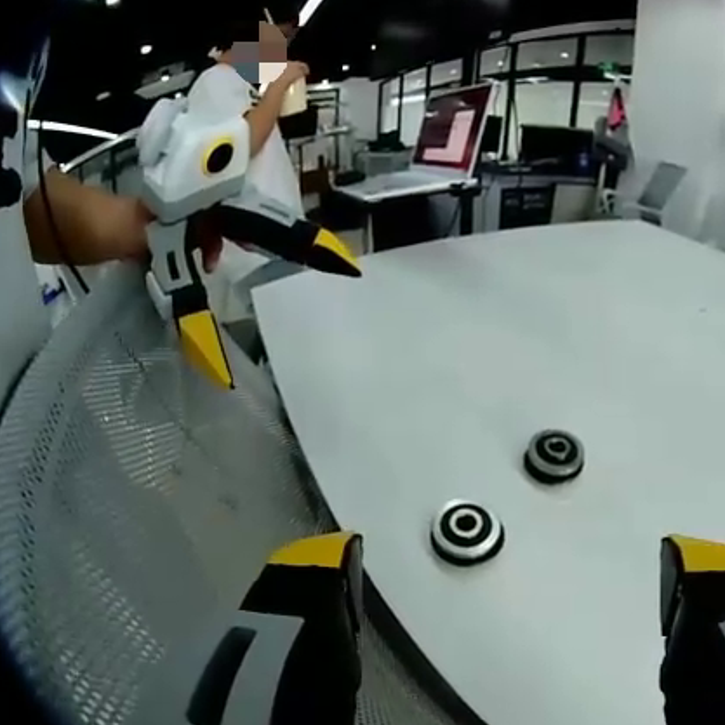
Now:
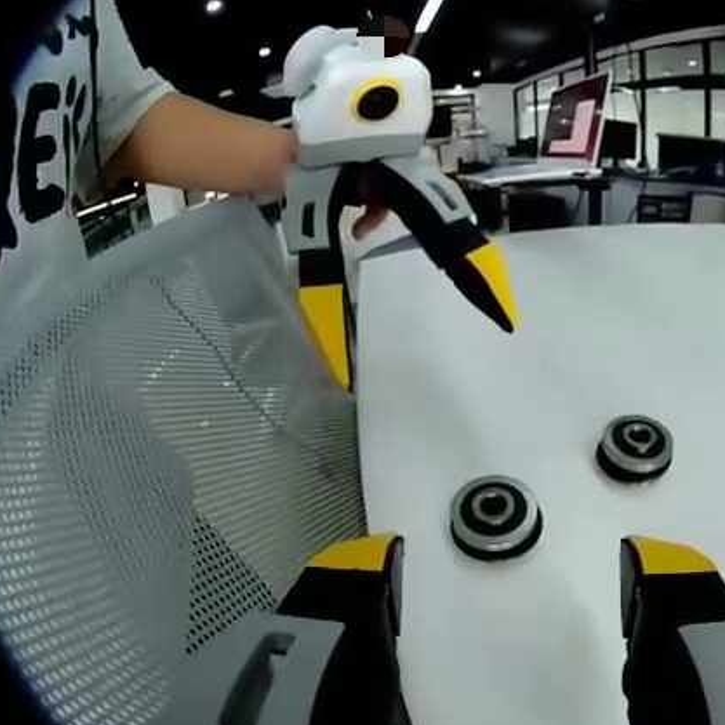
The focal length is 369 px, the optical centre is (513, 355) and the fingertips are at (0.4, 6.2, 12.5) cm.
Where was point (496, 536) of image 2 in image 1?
[471, 546]
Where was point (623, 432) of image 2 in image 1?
[544, 445]
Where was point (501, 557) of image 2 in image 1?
[477, 562]
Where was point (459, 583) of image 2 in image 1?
[446, 587]
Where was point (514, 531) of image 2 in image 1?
[485, 541]
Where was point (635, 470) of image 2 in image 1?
[558, 474]
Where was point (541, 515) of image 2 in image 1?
[502, 526]
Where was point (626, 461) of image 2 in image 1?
[550, 468]
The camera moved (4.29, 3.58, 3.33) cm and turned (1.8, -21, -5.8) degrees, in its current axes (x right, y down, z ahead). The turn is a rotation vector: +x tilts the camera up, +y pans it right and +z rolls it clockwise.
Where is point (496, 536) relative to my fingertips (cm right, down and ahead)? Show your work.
Match in image 1: (471, 546)
Lens distortion: large, but it has little effect on this depth
With the camera's turn undone = (471, 546) rotated by (-1.8, 21, 5.8) degrees = (588, 566)
Disparity in x = 588 - 496 = 92 px
Pixels from centre = 588 - 513 = 75 px
Depth = (focal length * move right - pixels from centre * move ahead) / disparity = (369 * 4.29 - 75 * 3.33) / 92 = (1583.01 - 249.75) / 92 = 1333.26 / 92 = 14.5 cm
Right of the camera ~ -0.7 cm
Down from the camera ~ 7.8 cm
From the fingertips = (right, down, depth) - fingertips = (-0.7, 7.8, 14.5) - (0.4, 6.2, 12.5) = (-1.1, 1.6, 2.0) cm
If I closed now, would that point be between the fingertips? no
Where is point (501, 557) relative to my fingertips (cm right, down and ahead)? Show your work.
Match in image 1: (477, 562)
Lens distortion: too large to triangulate
Depth by eye ~ 14.7 cm
Right of the camera ~ -0.5 cm
Down from the camera ~ 9.0 cm
From the fingertips = (right, down, depth) - fingertips = (-0.5, 9.0, 14.7) - (0.4, 6.2, 12.5) = (-0.9, 2.8, 2.2) cm
If I closed now, would that point be between the fingertips? no
